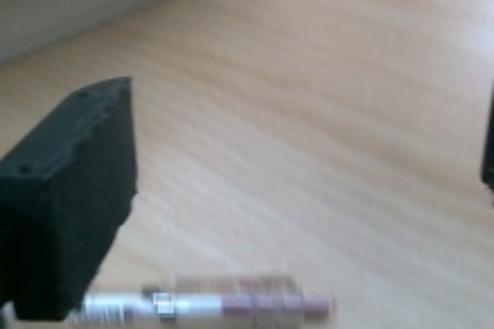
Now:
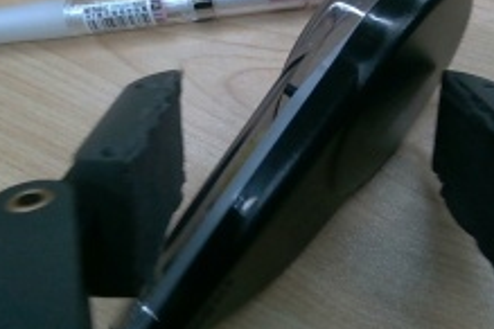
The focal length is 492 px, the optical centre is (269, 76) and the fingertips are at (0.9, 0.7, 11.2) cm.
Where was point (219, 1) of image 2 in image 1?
[182, 315]
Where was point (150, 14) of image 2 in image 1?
[121, 321]
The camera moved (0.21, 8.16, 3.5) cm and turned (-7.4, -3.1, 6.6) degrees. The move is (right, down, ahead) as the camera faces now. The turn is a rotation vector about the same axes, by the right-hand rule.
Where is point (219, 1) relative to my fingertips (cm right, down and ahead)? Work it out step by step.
In image 1: (182, 315)
Lens distortion: small
Corrected for the turn = (182, 315) rotated by (7.4, 3.1, -6.6) degrees = (236, 246)
Disparity in y = 246 − 1 = 245 px
Pixels from centre = 246 − 76 = 170 px
Depth = (focal length × move down − pixels from centre × move ahead) ÷ disparity = (492 × 8.16 − 170 × 3.5) ÷ 245 = (4014.72 − 595) ÷ 245 = 3419.72 ÷ 245 = 14.0 cm
Right of the camera = (x − centre x) × depth ÷ focal length = (219 − 269) × 14.0 ÷ 492 = -1.4 cm
Down from the camera = (y − centre y) × depth ÷ focal length = (1 − 76) × 14.0 ÷ 492 = -2.1 cm
From the fingertips = (right, down, depth) − fingertips = (-1.4, -2.1, 14.0) − (0.9, 0.7, 11.2) = (-2.3, -2.8, 2.8) cm
Between the fingers? no
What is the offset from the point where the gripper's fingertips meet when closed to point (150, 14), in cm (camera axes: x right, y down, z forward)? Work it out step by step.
In image 1: (121, 321)
Lens distortion: small
Corrected for the turn = (121, 321) rotated by (7.4, 3.1, -6.6) degrees = (180, 256)
Disparity in y = 256 − 14 = 242 px
Pixels from centre = 256 − 76 = 180 px
Depth = (focal length × move down − pixels from centre × move ahead) ÷ disparity = (492 × 8.16 − 180 × 3.5) ÷ 242 = (4014.72 − 630) ÷ 242 = 3384.72 ÷ 242 = 14.0 cm
Right of the camera = (x − centre x) × depth ÷ focal length = (150 − 269) × 14.0 ÷ 492 = -3.4 cm
Down from the camera = (y − centre y) × depth ÷ focal length = (14 − 76) × 14.0 ÷ 492 = -1.8 cm
From the fingertips = (right, down, depth) − fingertips = (-3.4, -1.8, 14.0) − (0.9, 0.7, 11.2) = (-4.3, -2.5, 2.8) cm
Between the fingers? no
